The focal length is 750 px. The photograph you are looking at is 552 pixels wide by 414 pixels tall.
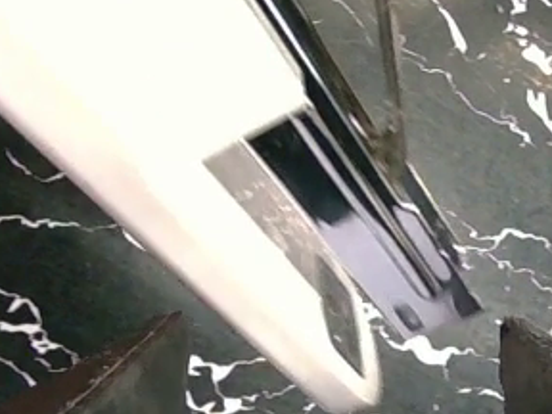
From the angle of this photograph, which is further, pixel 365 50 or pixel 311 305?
pixel 365 50

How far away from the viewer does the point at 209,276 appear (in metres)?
0.098

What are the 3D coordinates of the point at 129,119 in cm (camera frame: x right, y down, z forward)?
(-1.6, -0.9, 8.3)

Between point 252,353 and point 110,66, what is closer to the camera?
point 110,66

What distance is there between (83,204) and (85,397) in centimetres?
14.9

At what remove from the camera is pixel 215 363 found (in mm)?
253

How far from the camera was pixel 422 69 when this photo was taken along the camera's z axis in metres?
0.279

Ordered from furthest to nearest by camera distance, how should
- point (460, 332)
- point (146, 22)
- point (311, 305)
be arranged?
point (460, 332) > point (311, 305) > point (146, 22)

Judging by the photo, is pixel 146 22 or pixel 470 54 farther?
pixel 470 54

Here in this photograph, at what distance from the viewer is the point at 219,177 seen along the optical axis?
0.313 feet

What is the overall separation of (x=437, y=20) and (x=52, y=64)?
0.751 ft

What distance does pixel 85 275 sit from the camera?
243 mm

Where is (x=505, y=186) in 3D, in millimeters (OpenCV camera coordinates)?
(90, -8, 287)

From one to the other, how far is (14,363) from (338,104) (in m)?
0.174

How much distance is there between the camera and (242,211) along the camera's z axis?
0.099 m

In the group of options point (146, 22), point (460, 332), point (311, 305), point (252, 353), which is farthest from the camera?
point (460, 332)

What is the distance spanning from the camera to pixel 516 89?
0.954 feet

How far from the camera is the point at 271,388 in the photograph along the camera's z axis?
10.17 inches

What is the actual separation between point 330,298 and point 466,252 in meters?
0.176

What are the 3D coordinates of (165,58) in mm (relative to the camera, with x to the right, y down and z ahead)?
(-11, -15, 79)

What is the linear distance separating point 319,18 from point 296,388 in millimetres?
131

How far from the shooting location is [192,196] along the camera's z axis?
3.56 inches
